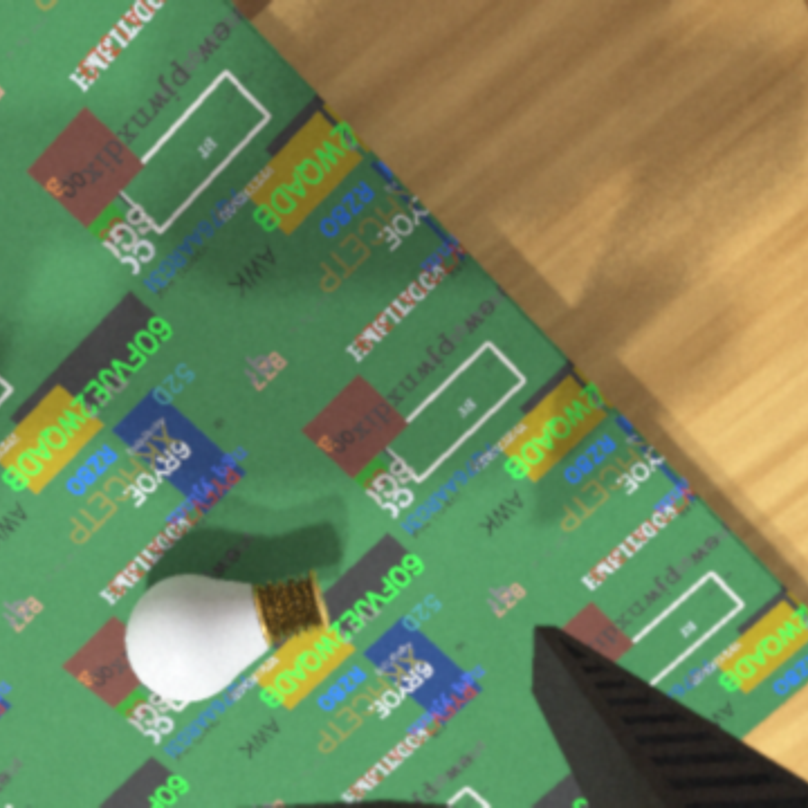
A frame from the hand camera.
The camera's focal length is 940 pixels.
The distance separating the bulb from the fingertips is 0.6 inches.
The lateral shift required before the jaws line up with the book is 0.4 inches to the left.
The book sits 6.9 inches from the camera.
